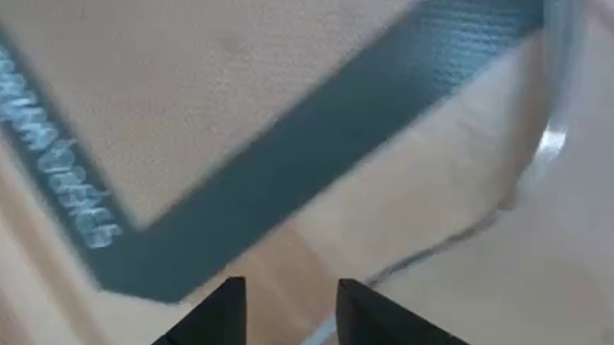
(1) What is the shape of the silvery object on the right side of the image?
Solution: Long, thin and curved
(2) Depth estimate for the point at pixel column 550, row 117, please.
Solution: 11.3 centimeters
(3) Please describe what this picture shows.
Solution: The picture shows a close view of a beige, textured flat item with a dark border bearing pale lettering, beside a thin, shiny silvery object on a light wooden surface, with two black gripper tips at the bottom edge.
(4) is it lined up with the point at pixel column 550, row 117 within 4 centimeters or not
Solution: No
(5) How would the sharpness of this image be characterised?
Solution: Noticeably blurry
